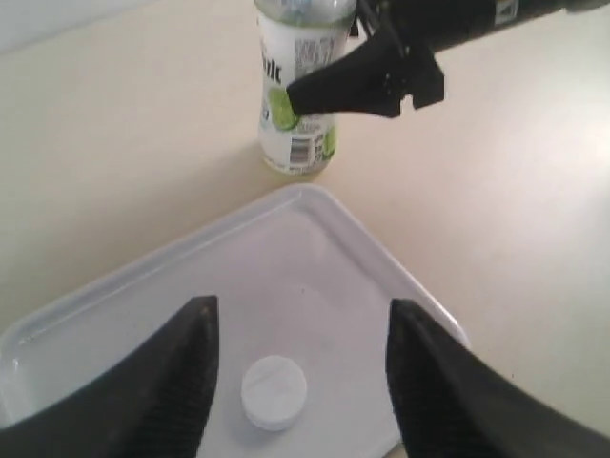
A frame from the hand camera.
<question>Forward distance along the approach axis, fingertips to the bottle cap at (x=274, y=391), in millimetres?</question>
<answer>114 millimetres</answer>
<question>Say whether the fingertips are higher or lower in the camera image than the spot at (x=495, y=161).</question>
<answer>lower</answer>
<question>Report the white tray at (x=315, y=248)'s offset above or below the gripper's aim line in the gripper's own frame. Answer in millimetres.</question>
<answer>down 74 millimetres</answer>
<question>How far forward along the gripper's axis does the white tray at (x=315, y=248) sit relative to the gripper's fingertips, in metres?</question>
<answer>0.20 metres</answer>
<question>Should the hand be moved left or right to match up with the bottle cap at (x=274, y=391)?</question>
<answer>left</answer>
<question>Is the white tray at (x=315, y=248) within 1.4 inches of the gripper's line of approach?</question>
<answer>no</answer>
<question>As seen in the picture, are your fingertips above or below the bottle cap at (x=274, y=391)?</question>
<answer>above</answer>
